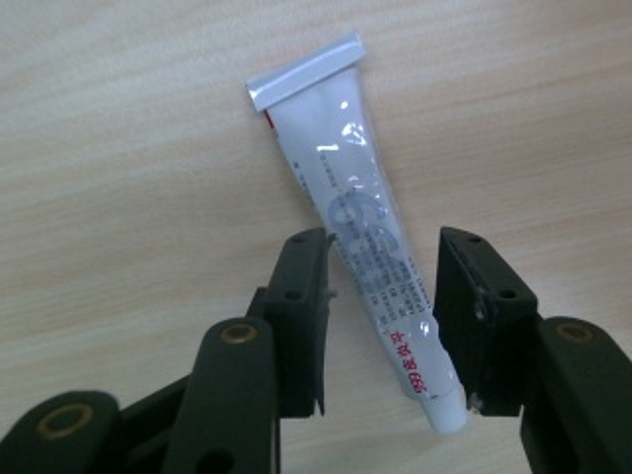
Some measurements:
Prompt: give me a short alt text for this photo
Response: a white tube on a light wooden surface between black gripper fingers.

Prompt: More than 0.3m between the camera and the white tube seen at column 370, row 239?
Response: nope

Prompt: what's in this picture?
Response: a white squeeze tube with printed text lies on a pale wood-grain surface, with two black gripper fingers reaching in from the bottom.

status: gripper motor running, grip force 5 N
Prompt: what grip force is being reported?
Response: the reported grip force is 5 N.

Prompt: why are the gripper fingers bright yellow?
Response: they're not yellow, they're black.

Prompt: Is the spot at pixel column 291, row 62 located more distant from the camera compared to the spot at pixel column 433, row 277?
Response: nope

